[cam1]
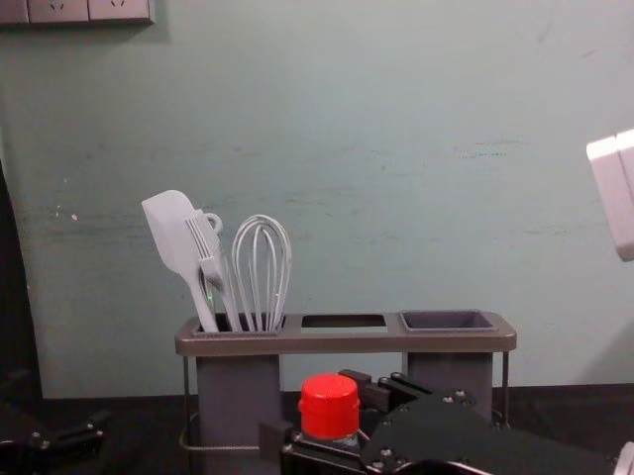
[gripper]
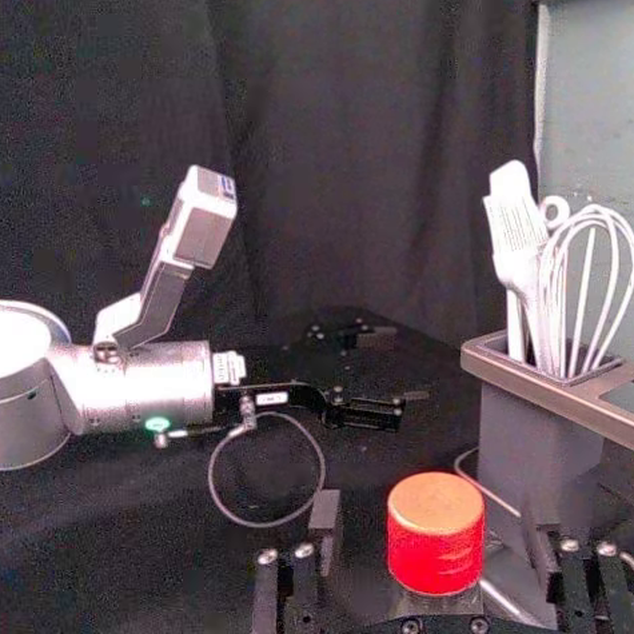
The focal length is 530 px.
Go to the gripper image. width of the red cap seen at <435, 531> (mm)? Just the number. 29
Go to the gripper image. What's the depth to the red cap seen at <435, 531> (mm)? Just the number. 147
